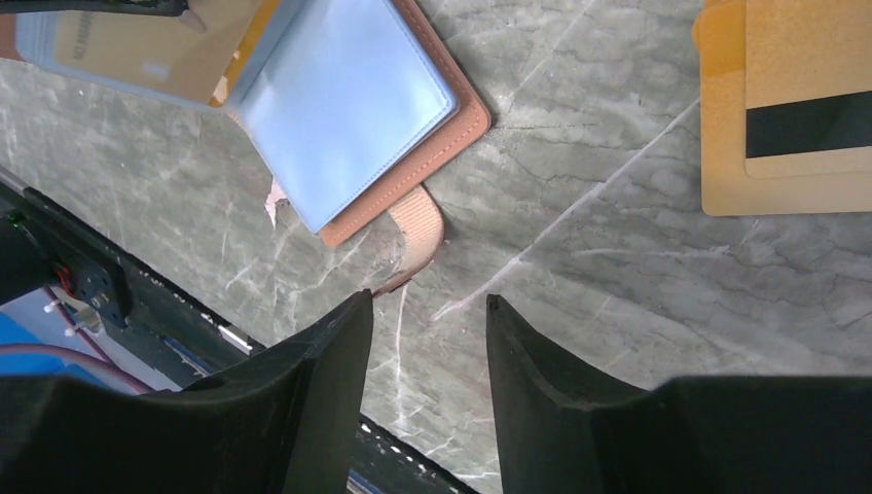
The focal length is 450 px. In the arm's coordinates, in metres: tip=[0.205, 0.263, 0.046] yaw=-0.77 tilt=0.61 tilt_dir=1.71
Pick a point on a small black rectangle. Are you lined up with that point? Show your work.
Small black rectangle: at (825, 124)
Spot straight below the gripper: (475, 252)
Offset right in the image ~ 0.092 m
Offset up in the image ~ 0.064 m
Image right, in the arm's axes = (cos(yaw), sin(yaw)) = (cos(-0.77), sin(-0.77)) = (0.718, -0.696)
Image up, in the arm's axes = (-sin(yaw), cos(yaw)) = (0.696, 0.718)
Move = offset right * image right + offset up * image up = 0.092 * (0.718, -0.696) + 0.064 * (0.696, 0.718) = (0.111, -0.018) m
New position = tip + move = (0.205, 0.263) + (0.111, -0.018) = (0.316, 0.245) m
Length of the move = sqrt(0.111**2 + (-0.018)**2) = 0.112 m
Lined up (within 0.02 m)? 0.112 >= 0.02, so no
